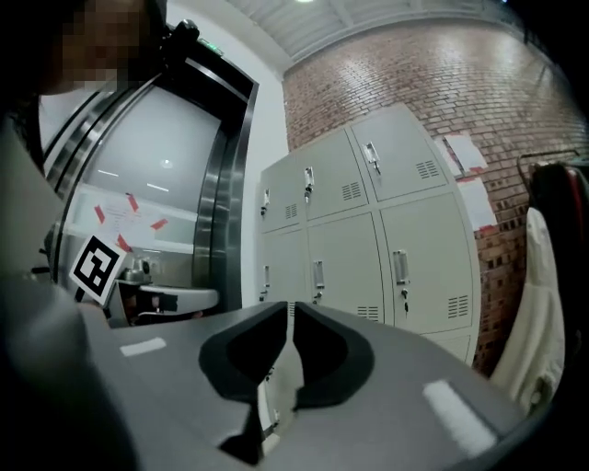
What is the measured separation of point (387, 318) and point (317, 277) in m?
0.28

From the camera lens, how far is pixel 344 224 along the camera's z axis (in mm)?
496

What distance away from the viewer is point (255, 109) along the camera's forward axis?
104.3 cm

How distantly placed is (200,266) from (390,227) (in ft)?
2.90

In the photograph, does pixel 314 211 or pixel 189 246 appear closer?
pixel 314 211

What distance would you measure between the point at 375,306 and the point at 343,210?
356mm

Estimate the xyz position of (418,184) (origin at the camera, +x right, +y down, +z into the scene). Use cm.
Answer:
(41.1, -16.5, 36.0)

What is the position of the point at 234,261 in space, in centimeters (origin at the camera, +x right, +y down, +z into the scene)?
(-28.8, 13.3, 61.9)

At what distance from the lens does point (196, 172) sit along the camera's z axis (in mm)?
738

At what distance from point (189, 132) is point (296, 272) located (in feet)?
3.87

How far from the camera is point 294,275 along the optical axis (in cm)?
58.1

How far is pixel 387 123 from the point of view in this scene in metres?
0.44

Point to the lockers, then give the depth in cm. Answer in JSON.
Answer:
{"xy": [368, 230], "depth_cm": 44.2}

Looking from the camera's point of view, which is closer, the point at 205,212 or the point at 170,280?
the point at 170,280

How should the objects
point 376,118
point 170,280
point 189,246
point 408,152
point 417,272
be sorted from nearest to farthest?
point 417,272 → point 408,152 → point 376,118 → point 170,280 → point 189,246

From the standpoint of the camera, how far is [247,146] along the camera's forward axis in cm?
83.2

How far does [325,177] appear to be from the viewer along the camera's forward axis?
0.58 meters

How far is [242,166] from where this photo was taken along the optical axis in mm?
774
